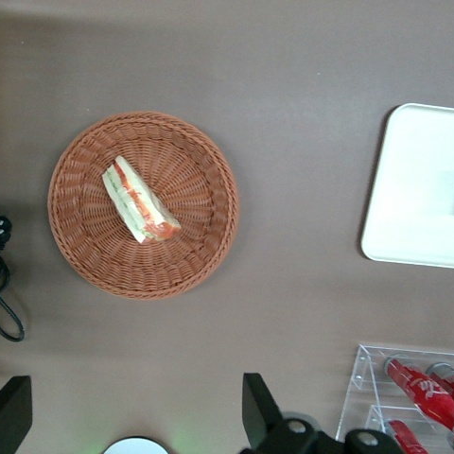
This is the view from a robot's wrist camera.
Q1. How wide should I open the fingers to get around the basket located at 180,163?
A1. 29.1 centimetres.

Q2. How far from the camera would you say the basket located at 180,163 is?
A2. 59.2 centimetres.

